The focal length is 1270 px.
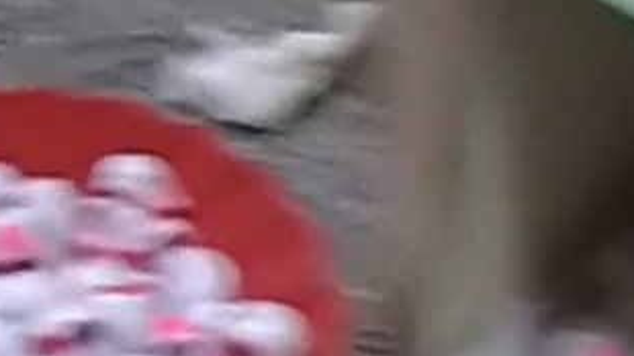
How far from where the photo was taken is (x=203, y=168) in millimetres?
464

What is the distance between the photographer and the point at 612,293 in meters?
0.421

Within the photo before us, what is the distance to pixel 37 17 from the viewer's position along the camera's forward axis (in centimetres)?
60.0

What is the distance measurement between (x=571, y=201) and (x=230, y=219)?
0.395ft

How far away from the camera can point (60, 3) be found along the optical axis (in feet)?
2.002

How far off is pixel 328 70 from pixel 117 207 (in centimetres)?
12.7

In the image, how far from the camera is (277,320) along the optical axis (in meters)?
0.418

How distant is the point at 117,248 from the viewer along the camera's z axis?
44.4 centimetres

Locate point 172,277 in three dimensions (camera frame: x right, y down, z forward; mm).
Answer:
(-51, 35, 445)

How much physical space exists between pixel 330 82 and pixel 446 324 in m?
0.169

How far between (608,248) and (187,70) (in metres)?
0.204

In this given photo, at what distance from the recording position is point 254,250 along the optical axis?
1.452 ft

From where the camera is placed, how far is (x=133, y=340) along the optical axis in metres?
0.370

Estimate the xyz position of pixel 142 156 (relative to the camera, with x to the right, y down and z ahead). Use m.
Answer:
(-0.064, -0.008, 0.460)

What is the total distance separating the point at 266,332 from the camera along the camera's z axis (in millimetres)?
414

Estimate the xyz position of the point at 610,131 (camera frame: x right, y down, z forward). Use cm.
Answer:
(10.6, -1.7, 46.2)
